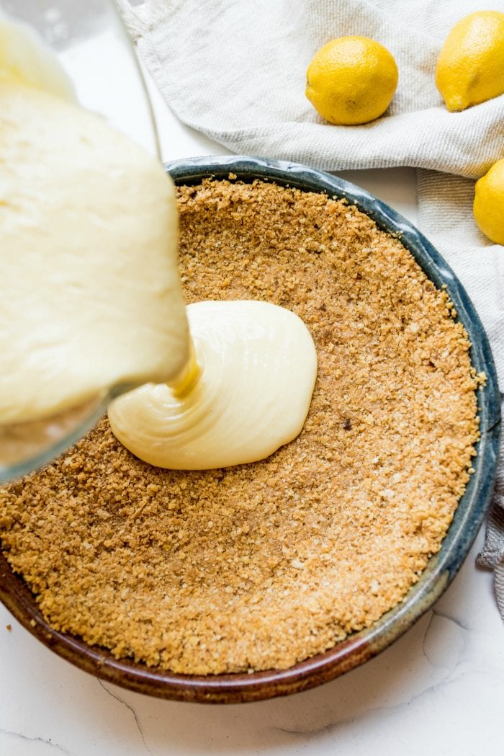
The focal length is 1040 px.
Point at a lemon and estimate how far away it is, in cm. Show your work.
Location: (351, 80)
Edges: (311, 104), (392, 57)
Size in pixels = √((392 - 311)² + (104 - 57)²) = 94 px
Real size ≈ 6.2 cm
Distance = focal length · real size / size in pixels = 1040 · 6.2 / 94 = 68.6 cm
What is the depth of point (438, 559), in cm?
62.7
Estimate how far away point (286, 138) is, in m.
0.719
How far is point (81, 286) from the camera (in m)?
0.515
